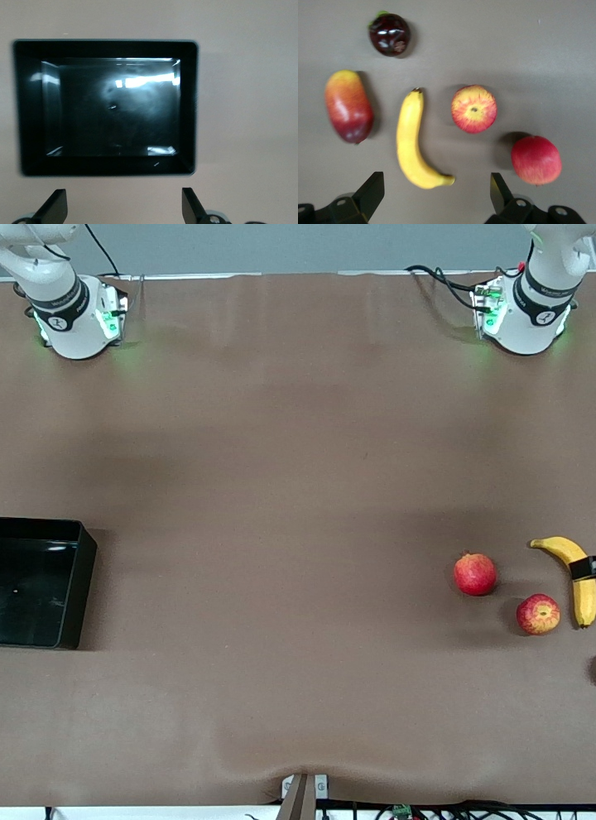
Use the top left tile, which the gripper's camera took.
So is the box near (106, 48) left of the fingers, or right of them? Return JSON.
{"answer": "left"}
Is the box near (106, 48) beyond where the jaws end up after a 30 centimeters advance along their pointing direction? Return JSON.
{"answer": false}
